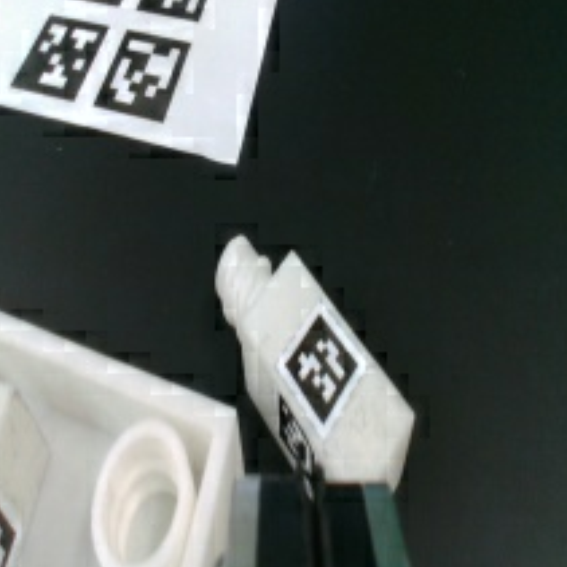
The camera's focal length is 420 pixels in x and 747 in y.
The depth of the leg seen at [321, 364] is 16.0 centimeters.
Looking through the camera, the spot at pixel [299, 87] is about 26.7 centimeters away.
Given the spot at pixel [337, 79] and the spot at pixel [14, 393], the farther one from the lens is the spot at pixel [337, 79].
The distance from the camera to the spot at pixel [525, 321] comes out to 20.1 centimeters.
